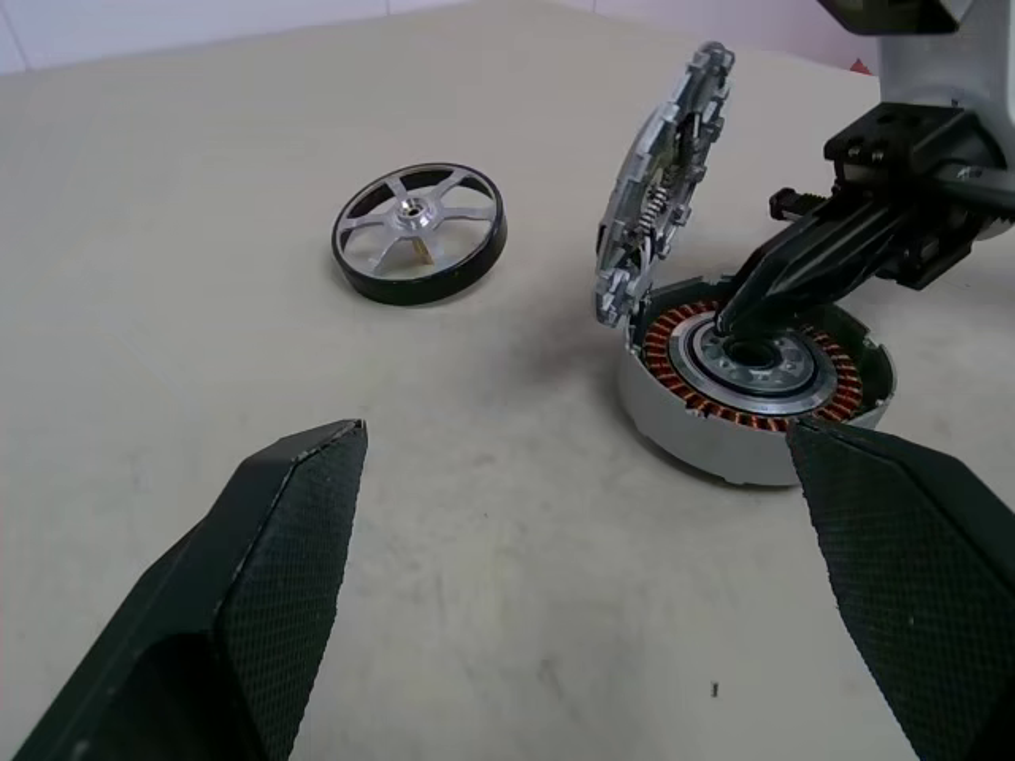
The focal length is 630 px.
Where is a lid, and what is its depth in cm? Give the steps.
Position in the image: (662, 184)
Opposite edges: (605, 323), (711, 41)
Span in pixels = √((711 - 605)² + (323 - 41)²) = 301 px
Real span ≈ 7.7 cm
Depth = focal length · real span / span in pixels = 630 · 7.7 / 301 = 16.1 cm
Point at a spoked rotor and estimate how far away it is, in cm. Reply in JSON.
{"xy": [417, 235], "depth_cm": 27.2}
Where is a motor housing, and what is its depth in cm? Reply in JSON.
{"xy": [755, 390], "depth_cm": 19.6}
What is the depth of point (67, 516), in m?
0.18
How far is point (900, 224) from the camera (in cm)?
20.3
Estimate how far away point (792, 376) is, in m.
0.20
